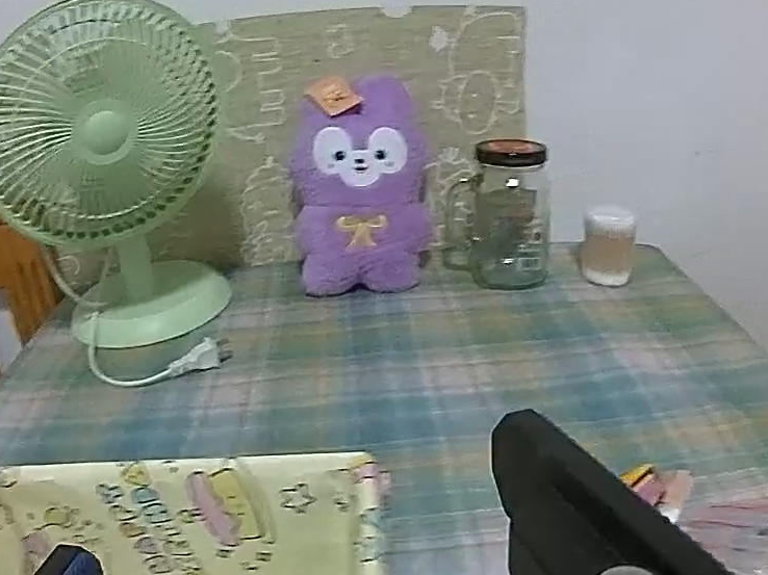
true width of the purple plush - 5 in
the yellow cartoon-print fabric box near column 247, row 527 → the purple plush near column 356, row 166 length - 16 in
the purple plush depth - 24 in
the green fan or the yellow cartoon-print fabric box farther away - the green fan
